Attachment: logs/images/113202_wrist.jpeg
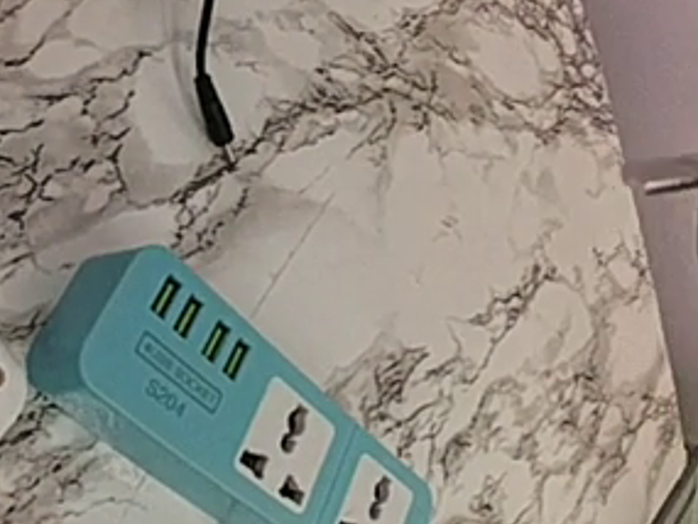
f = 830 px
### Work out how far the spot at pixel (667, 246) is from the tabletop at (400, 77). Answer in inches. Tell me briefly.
12.6 inches

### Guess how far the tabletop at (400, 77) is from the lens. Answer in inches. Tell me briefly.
15.2 inches, roughly.

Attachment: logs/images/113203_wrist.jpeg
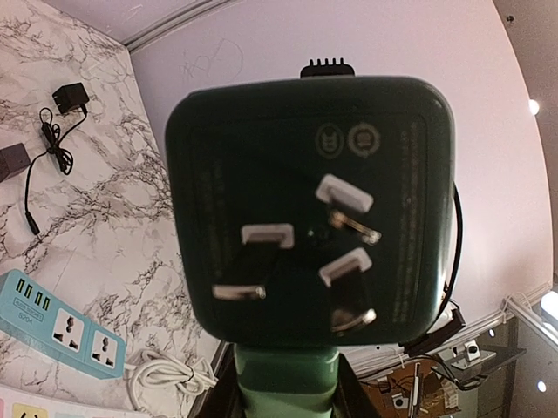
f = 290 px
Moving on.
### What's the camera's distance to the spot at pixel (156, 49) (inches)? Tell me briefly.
23.5 inches.

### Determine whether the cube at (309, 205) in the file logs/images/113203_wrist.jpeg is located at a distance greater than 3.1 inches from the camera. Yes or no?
no

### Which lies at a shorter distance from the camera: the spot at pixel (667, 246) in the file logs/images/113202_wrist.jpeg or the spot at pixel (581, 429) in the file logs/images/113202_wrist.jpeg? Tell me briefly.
Closer: the spot at pixel (581, 429) in the file logs/images/113202_wrist.jpeg

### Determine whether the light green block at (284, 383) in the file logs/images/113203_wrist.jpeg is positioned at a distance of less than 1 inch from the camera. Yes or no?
no

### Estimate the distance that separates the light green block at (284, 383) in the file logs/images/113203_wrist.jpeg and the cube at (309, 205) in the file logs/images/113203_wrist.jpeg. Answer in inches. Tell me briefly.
Best guess: 1.9 inches.

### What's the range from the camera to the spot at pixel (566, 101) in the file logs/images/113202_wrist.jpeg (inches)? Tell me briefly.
Its depth is about 20.7 inches.

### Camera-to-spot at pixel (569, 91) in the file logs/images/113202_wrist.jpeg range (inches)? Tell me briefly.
Looks like 20.9 inches.

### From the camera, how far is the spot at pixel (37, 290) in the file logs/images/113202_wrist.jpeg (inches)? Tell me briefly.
Roughly 9.2 inches from the viewpoint.

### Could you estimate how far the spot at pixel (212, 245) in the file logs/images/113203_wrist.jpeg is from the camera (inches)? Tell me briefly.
2.3 inches.

